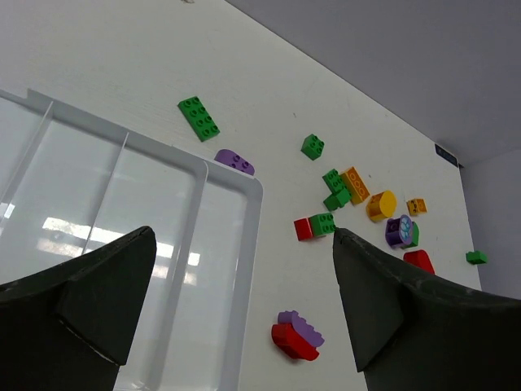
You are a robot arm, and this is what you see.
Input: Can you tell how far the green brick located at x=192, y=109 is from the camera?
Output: roughly 455 millimeters
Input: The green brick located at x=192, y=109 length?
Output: roughly 63 millimeters
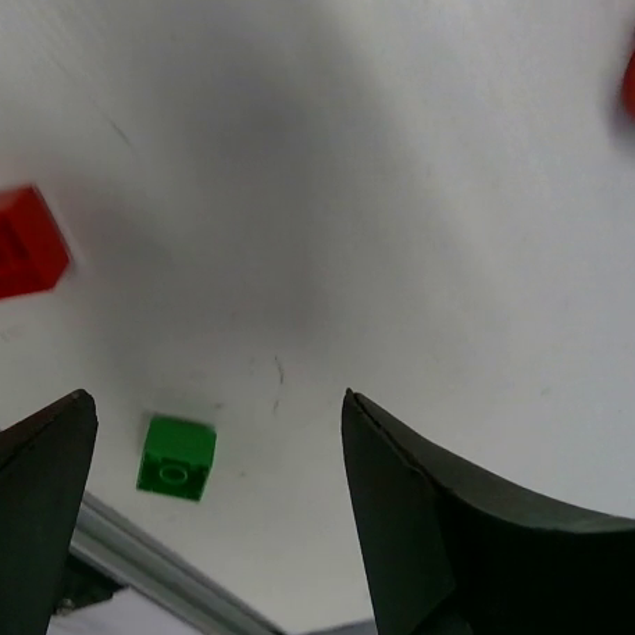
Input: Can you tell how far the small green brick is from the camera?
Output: roughly 250 millimeters
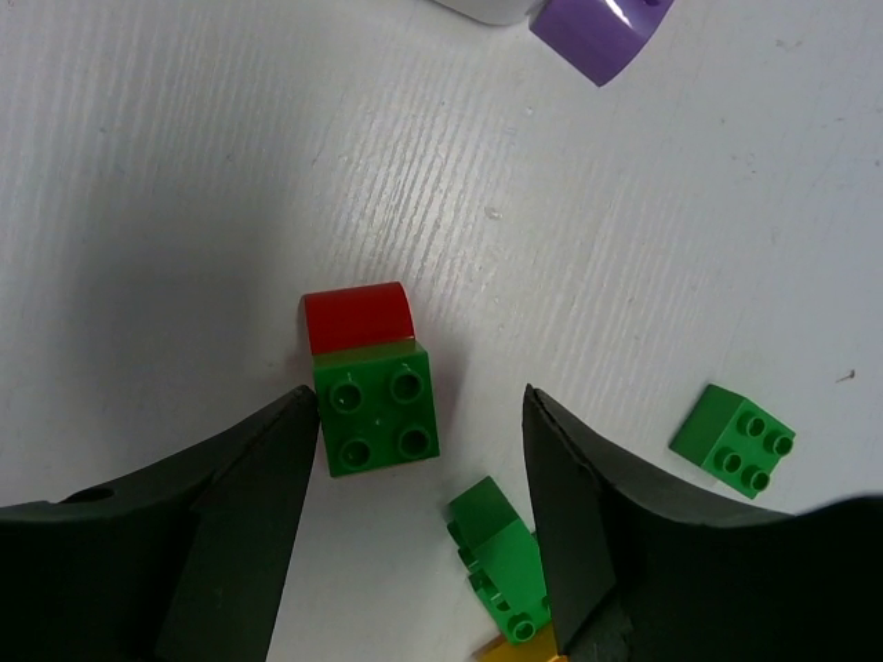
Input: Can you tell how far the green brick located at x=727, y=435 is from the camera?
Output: roughly 202 millimeters
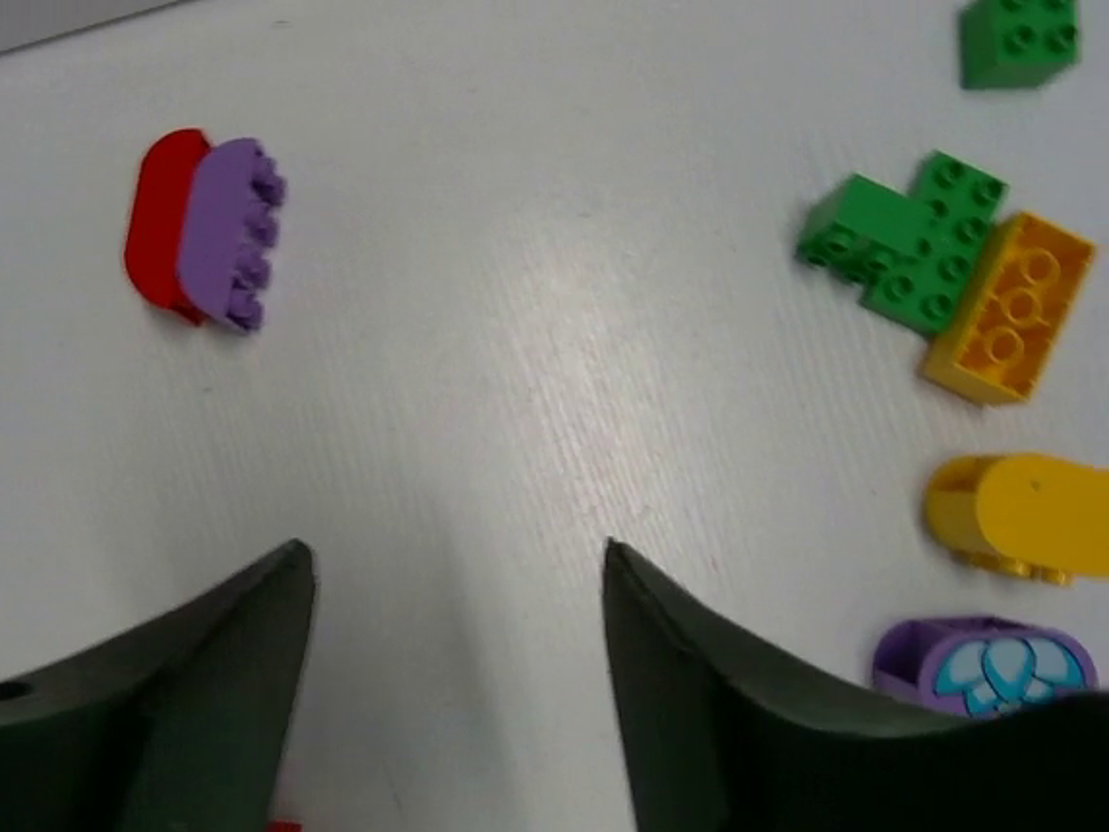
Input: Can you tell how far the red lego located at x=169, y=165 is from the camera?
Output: roughly 257 millimeters
